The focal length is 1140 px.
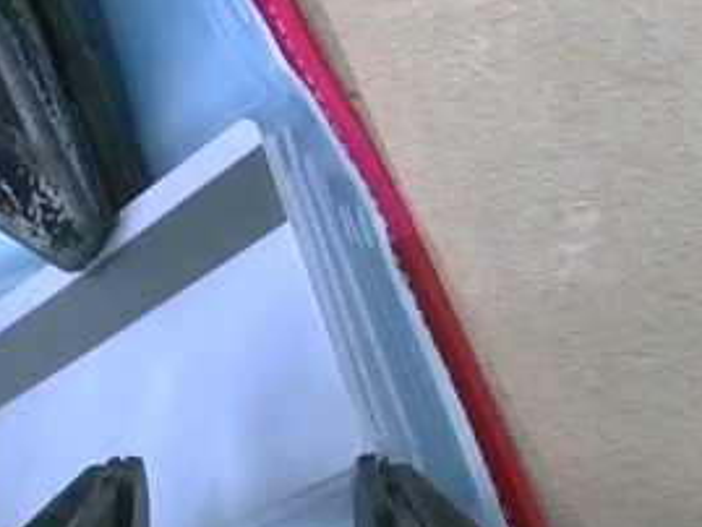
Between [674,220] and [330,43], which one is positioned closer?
[674,220]

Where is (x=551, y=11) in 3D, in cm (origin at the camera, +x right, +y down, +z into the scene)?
(2.7, -3.4, 15.3)

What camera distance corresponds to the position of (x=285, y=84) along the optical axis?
6.70 inches

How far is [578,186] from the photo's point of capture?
155mm

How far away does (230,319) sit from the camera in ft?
0.549

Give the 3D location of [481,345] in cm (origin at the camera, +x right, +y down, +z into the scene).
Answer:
(1.8, 1.2, 16.6)

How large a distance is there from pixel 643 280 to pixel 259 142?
5.7cm

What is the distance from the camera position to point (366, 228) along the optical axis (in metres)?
0.166

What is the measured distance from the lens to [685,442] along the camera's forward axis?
0.153m

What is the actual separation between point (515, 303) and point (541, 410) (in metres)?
0.016

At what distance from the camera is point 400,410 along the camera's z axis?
0.527ft

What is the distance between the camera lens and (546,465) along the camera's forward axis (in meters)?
0.163

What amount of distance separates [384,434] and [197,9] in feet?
0.228

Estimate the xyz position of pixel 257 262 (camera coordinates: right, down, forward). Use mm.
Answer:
(-14, 0, 165)

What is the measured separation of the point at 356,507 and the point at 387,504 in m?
0.029

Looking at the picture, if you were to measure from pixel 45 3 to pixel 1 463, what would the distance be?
0.274 feet

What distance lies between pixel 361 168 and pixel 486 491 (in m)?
0.050

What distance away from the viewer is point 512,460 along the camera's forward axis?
165 millimetres

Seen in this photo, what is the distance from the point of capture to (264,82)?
0.561 feet
